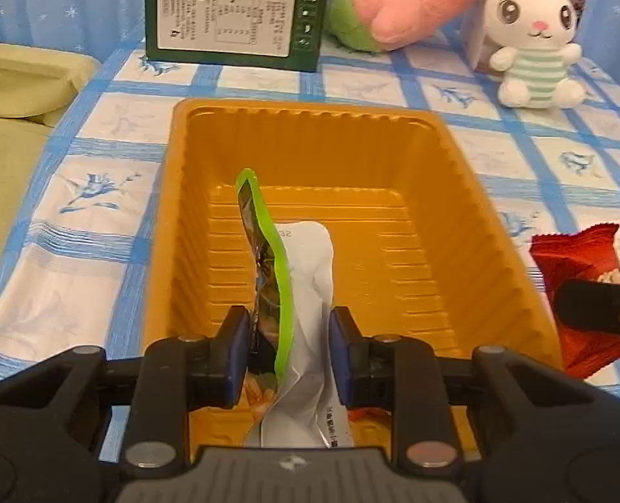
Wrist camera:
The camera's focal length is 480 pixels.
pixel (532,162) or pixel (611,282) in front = pixel (611,282)
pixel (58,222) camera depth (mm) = 325
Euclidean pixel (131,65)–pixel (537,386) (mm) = 538
